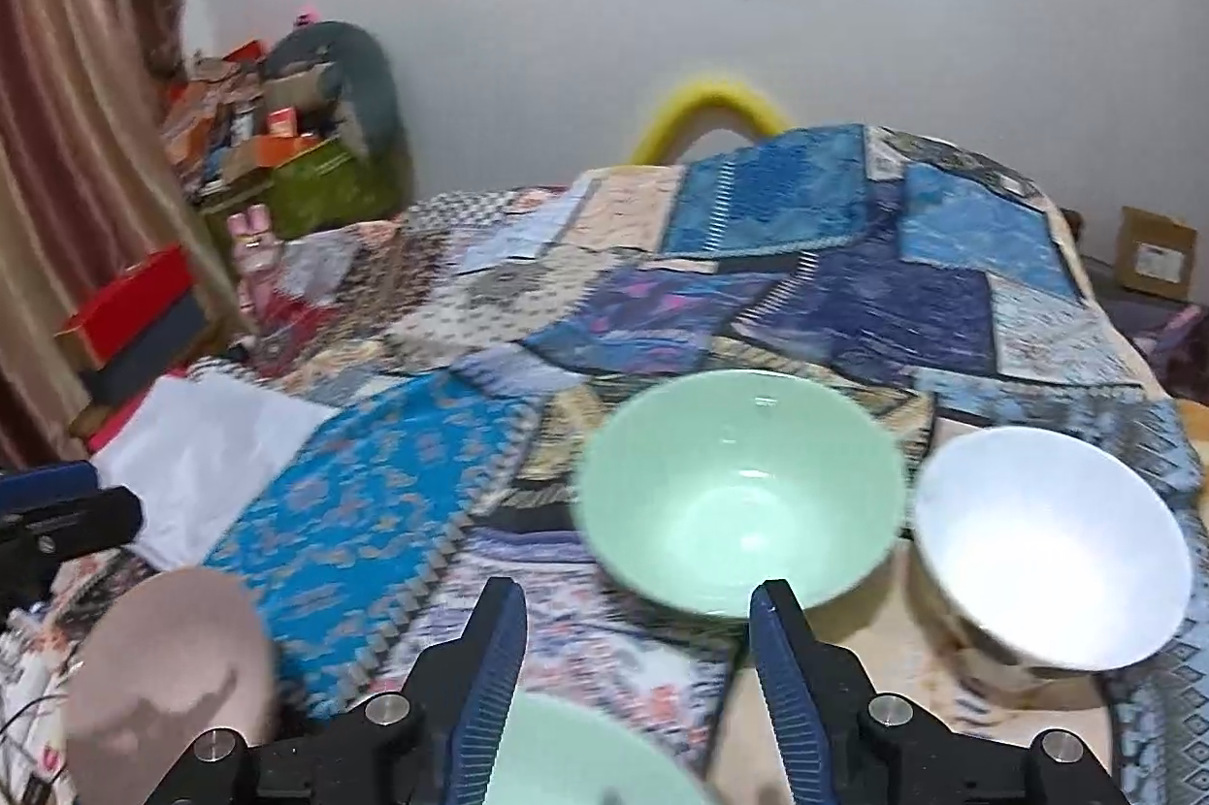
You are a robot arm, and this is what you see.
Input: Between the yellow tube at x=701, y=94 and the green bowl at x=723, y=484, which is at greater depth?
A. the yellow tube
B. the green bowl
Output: A. the yellow tube
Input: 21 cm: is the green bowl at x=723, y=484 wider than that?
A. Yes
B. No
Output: B. No
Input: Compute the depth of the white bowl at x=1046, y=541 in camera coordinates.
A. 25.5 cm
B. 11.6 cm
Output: A. 25.5 cm
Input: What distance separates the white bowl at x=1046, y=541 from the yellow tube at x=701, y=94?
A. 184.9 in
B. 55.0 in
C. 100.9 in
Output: B. 55.0 in
